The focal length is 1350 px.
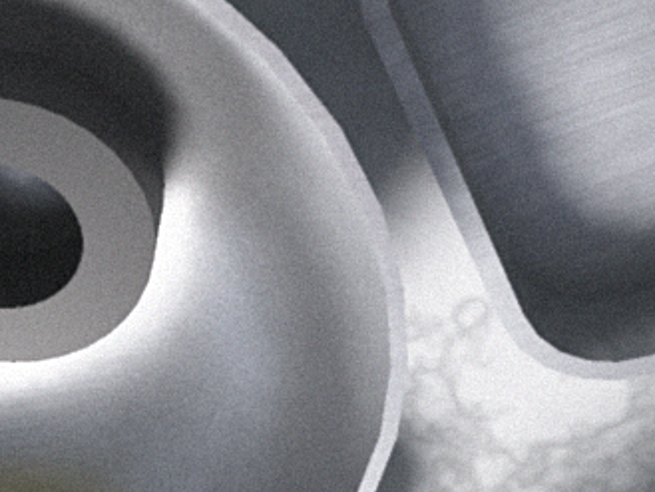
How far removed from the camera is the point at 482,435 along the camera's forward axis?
1.010ft

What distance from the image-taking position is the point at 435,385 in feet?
0.983

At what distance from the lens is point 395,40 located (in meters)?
0.228

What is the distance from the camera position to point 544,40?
0.250 m

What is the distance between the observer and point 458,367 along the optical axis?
0.974 feet

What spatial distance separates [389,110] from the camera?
261 millimetres

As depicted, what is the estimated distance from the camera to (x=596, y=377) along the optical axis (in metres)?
0.270

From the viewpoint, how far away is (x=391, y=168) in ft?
0.881

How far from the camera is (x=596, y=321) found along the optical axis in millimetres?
278
